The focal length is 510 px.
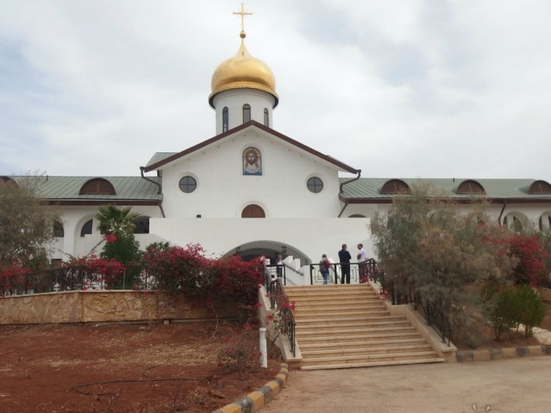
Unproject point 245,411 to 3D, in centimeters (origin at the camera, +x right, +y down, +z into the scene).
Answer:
(-35, 238, 591)

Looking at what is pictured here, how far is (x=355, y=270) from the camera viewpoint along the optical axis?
1737 centimetres

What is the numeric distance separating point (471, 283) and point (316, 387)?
16.9 ft

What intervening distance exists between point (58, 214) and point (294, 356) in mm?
15686

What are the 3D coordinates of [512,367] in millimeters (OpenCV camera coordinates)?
(4440, 3012, 9373)

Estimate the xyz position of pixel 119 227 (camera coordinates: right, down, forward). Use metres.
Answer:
(-6.13, 0.84, 20.16)

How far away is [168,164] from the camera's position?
2325 centimetres

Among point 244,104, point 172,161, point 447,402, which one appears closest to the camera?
point 447,402

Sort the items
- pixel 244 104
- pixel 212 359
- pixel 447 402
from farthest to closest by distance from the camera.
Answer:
1. pixel 244 104
2. pixel 212 359
3. pixel 447 402

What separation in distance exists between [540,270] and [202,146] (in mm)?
14751

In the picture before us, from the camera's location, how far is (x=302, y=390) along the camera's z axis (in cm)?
767

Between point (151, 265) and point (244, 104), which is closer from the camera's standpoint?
point (151, 265)

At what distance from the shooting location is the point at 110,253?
18.1 metres

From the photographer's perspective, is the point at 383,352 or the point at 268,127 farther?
the point at 268,127

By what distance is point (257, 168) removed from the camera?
2417 centimetres

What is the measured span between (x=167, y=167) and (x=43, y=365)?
1481cm

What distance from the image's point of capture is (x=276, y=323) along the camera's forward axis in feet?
36.9

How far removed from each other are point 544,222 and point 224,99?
61.9 ft

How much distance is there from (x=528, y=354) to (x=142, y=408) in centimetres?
904

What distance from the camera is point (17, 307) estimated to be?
1510cm

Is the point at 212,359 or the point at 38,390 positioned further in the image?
the point at 212,359

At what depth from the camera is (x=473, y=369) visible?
9.31m

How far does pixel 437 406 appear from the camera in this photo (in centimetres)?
614
